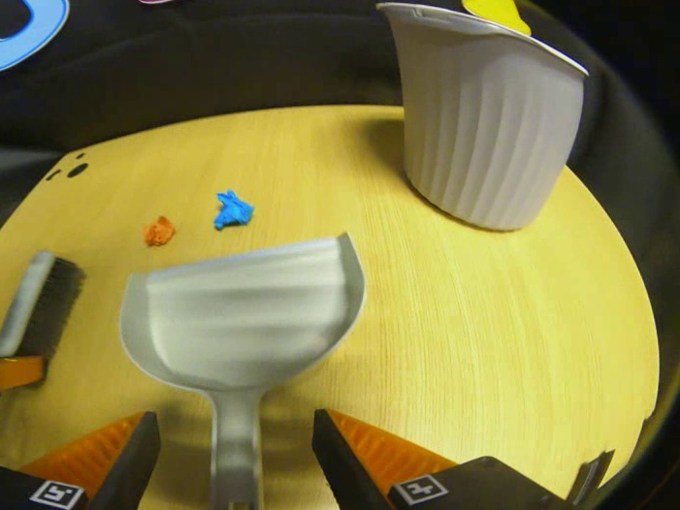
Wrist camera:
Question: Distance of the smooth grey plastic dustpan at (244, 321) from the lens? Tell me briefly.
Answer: About 23.8 centimeters from the camera.

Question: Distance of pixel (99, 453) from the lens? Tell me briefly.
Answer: About 6.7 centimeters from the camera.

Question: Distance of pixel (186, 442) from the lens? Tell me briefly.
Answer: About 17.4 centimeters from the camera.

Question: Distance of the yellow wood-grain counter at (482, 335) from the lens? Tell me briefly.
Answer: About 25.0 centimeters from the camera.

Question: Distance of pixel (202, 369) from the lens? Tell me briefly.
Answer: About 20.8 centimeters from the camera.

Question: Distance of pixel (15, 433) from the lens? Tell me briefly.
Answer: About 12.8 centimeters from the camera.

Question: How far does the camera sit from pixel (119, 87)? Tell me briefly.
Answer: Looks like 38.3 centimeters.

